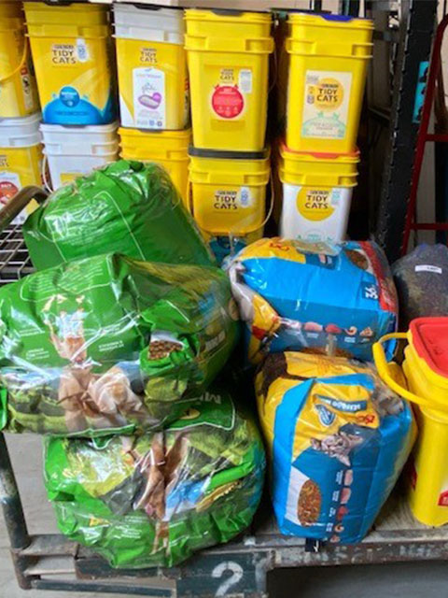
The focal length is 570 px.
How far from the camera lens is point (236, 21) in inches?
71.9

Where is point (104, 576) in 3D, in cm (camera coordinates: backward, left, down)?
(-115, 24, 56)

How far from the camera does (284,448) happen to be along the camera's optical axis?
1.08m

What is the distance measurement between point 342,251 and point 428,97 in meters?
0.68

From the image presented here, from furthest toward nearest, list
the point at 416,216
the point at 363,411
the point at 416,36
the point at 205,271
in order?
the point at 416,216 > the point at 416,36 > the point at 205,271 > the point at 363,411

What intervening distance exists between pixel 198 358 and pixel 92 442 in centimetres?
27

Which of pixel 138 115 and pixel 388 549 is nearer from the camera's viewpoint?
pixel 388 549

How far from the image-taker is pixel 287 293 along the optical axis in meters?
1.28

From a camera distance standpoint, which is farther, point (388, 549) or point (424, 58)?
point (424, 58)

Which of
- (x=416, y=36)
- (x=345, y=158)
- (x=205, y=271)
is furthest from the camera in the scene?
(x=345, y=158)

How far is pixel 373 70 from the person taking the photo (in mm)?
2598

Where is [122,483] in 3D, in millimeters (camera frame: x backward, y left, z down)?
(-1039, 186, 338)

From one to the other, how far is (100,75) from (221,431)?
159cm

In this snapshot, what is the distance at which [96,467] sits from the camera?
106cm

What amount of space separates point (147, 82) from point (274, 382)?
1375 mm

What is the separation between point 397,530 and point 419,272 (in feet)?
2.05

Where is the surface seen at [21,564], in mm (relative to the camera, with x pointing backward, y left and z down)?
(-1171, 417, 549)

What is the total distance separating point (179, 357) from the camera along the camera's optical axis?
98 cm

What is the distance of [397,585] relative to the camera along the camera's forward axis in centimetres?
142

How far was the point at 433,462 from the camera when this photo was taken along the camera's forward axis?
1.10 metres

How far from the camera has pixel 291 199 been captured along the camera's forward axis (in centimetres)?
205

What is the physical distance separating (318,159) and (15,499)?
1.43 m
